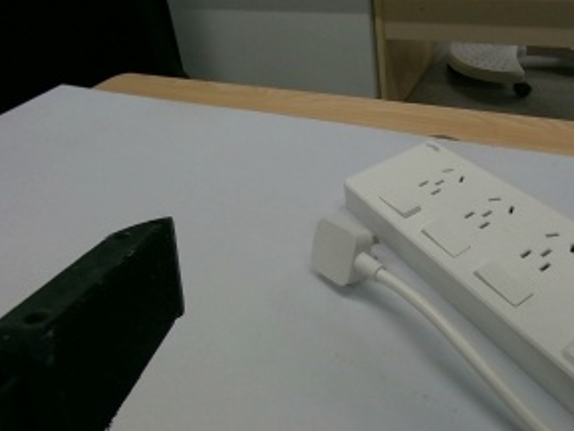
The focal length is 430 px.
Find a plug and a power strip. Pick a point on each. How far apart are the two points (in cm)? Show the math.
Plug: at (344, 239), depth ≈ 25.6 cm
Power strip: at (505, 257), depth ≈ 24.3 cm
Difference in the image plane ≈ 9.1 cm
Depth difference = 25.6 - 24.3 = 1.3 cm
Total distance = √(difference in the image plane² + depth difference²) = √(9.1² + 1.3²) = 9.2 cm
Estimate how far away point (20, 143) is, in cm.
48.7
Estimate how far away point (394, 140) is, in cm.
40.1
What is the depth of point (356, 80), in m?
1.593
